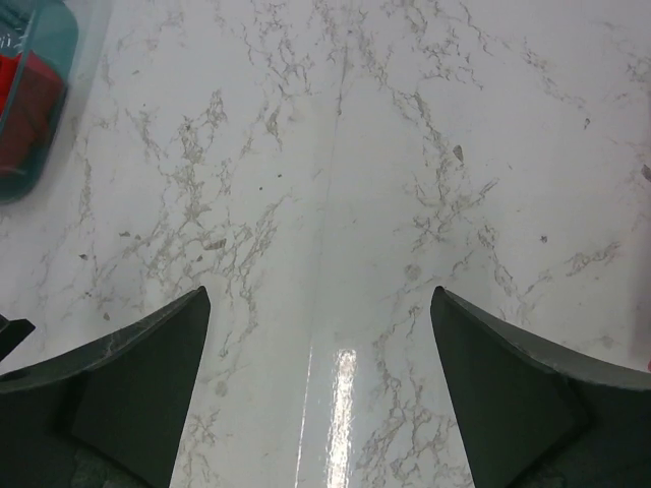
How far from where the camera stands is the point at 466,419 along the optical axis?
11.6 centimetres

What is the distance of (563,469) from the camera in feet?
0.232

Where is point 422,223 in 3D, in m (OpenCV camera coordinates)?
(0.080, -0.018, 0.322)

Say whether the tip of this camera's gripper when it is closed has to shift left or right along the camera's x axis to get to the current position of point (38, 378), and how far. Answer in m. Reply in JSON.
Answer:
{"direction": "left", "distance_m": 0.050}

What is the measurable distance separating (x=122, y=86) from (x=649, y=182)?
1.880ft

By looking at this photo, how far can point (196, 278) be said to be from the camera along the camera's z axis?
38.9cm

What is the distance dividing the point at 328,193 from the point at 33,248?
1.305 feet

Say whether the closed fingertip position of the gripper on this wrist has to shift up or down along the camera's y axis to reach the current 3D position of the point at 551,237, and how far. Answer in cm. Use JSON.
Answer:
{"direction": "up", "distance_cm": 2.6}

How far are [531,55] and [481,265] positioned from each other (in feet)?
0.603

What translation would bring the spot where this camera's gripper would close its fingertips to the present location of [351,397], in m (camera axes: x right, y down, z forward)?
(0.023, 0.096, 0.156)

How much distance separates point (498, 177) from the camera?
309mm

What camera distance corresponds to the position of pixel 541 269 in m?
0.281

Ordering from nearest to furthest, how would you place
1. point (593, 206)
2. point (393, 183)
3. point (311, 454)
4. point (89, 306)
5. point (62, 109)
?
1. point (593, 206)
2. point (311, 454)
3. point (393, 183)
4. point (89, 306)
5. point (62, 109)

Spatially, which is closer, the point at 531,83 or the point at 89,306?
the point at 531,83

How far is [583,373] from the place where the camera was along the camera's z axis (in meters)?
0.073

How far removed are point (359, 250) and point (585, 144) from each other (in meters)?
0.187

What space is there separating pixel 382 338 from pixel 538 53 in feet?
0.872

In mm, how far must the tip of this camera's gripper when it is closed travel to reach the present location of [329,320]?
184

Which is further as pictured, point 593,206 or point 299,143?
point 299,143

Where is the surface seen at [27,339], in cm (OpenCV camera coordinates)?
(-34.2, 10.9, 45.5)

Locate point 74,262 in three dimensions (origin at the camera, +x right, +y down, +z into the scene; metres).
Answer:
(-0.290, 0.021, 0.460)

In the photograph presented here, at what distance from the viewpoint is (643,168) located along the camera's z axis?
0.274 metres

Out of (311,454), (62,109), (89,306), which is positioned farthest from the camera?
(62,109)

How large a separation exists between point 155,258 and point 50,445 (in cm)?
37.6

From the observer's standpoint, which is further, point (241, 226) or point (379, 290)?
point (241, 226)

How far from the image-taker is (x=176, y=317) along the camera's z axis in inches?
4.63

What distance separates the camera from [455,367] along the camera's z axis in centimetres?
12.6
